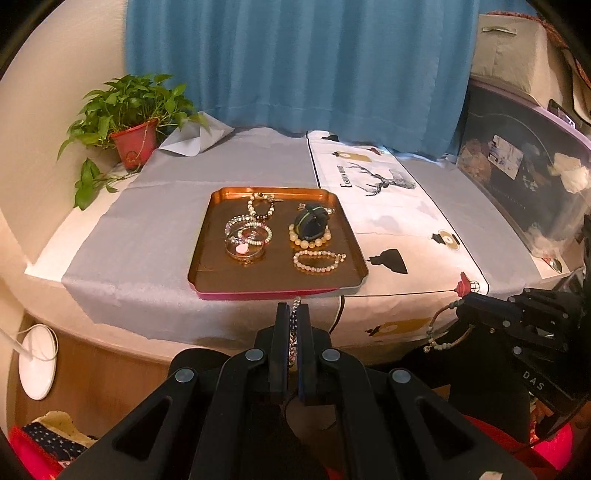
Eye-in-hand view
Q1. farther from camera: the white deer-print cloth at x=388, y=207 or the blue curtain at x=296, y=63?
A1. the blue curtain

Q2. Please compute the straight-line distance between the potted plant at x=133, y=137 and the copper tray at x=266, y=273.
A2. about 536mm

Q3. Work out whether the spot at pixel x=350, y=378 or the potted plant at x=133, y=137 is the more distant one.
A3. the potted plant at x=133, y=137

